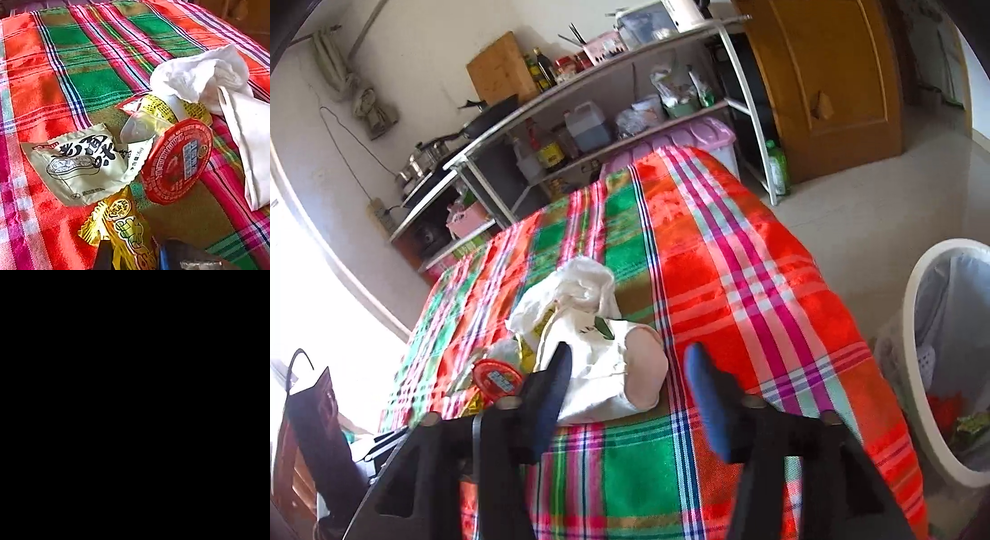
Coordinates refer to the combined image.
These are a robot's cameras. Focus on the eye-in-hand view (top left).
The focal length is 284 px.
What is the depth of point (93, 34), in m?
0.30
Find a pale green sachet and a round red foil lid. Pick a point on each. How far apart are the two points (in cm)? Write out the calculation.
Pale green sachet: pixel (80, 165), depth ≈ 13.4 cm
Round red foil lid: pixel (176, 161), depth ≈ 13.9 cm
Difference across the image ≈ 4.7 cm
Depth difference = 13.9 - 13.4 = 0.5 cm
Distance = √(difference across the image² + depth difference²) = √(4.7² + 0.5²) = 4.7 cm
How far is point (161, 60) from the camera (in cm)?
26.3
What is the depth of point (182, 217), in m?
0.15
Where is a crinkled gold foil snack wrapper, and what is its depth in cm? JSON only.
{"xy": [130, 244], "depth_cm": 11.2}
